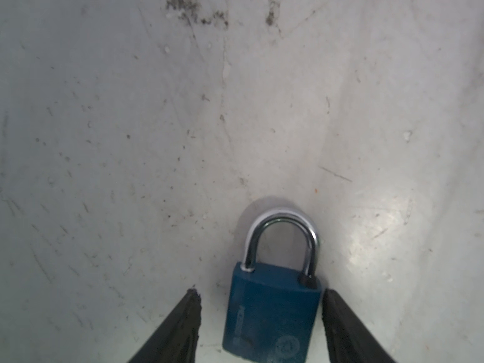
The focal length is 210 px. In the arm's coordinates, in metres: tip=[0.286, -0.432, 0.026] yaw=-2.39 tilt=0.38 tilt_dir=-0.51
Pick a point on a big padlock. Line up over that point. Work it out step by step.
Big padlock: at (274, 294)
Spot straight below the gripper: (262, 305)
Offset right in the picture ≈ 0.005 m
Offset up in the picture ≈ 0.007 m
Picture right, in the arm's axes = (cos(yaw), sin(yaw)) = (cos(-2.39), sin(-2.39)) = (-0.731, -0.683)
Picture up, in the arm's axes = (-sin(yaw), cos(yaw)) = (0.683, -0.731)
Move = offset right × picture right + offset up × picture up = 0.005 × (-0.731, -0.683) + 0.007 × (0.683, -0.731) = (0.001, -0.009) m
Goal = tip + move = (0.286, -0.432) + (0.001, -0.009) = (0.287, -0.441) m
Length of the move = √(0.001² + (-0.009)²) = 0.009 m
Lined up already (within 0.02 m)? 0.009 < 0.02, so yes
